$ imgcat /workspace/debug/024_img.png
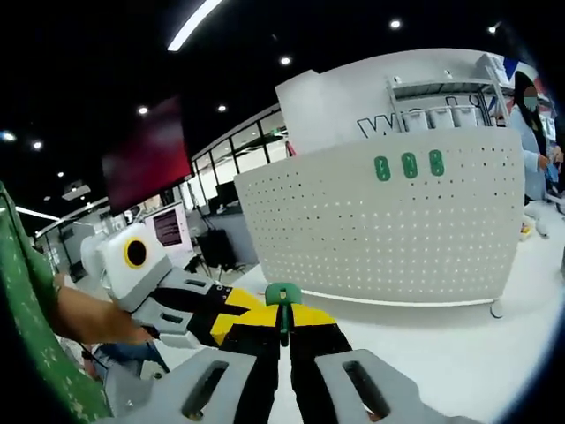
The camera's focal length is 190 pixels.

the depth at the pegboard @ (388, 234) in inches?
approx. 12.6 in
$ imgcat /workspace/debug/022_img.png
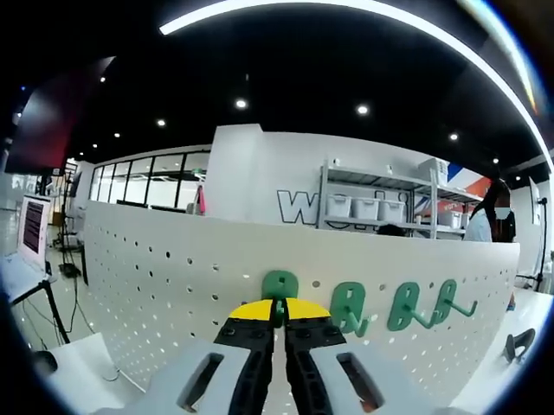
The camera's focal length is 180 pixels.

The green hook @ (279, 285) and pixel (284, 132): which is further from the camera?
pixel (284, 132)
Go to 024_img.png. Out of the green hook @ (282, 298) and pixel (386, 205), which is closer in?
the green hook @ (282, 298)
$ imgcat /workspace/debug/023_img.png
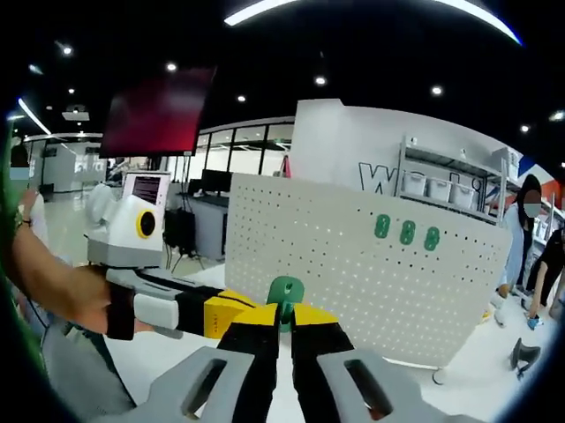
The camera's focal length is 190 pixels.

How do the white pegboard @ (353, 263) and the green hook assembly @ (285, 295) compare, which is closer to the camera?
the green hook assembly
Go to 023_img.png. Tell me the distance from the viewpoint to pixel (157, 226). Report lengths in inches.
approx. 5.9 in
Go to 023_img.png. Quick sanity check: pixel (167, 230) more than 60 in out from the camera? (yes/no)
yes
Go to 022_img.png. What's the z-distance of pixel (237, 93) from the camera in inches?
approx. 89.0 in
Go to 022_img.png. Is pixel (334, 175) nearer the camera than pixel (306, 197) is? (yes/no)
yes
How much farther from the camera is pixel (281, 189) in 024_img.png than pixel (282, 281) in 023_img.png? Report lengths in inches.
12.2 in
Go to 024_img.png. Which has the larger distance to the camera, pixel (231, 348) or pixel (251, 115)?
pixel (251, 115)
